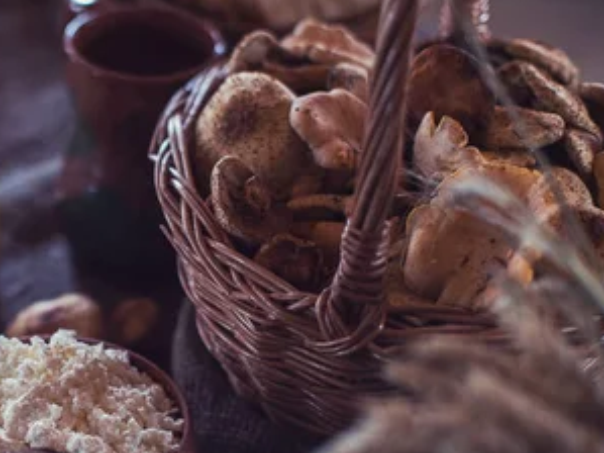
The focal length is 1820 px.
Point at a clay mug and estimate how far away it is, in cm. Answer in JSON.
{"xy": [122, 124], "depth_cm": 96.7}
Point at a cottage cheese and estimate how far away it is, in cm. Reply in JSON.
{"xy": [61, 407], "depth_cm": 80.7}
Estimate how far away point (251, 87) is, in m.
0.852
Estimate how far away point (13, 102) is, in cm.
122.0
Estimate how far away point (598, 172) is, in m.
0.831
